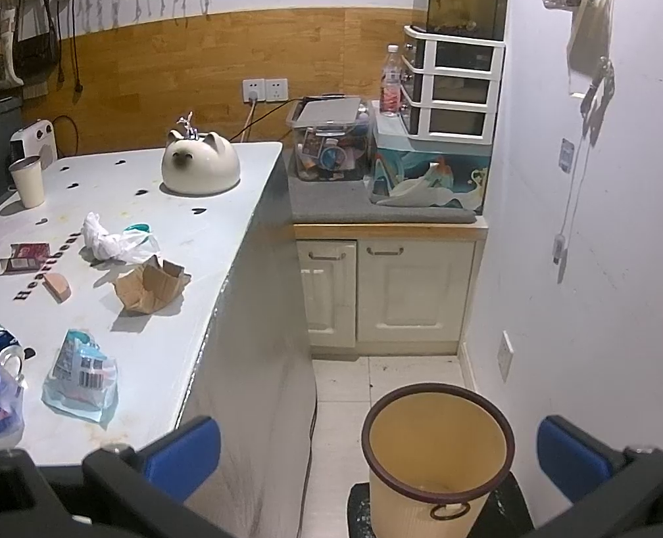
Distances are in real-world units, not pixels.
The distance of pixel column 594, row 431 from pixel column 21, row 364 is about 840 mm.
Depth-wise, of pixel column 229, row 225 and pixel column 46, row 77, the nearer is pixel column 229, row 225.
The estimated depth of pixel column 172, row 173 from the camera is 967 mm.
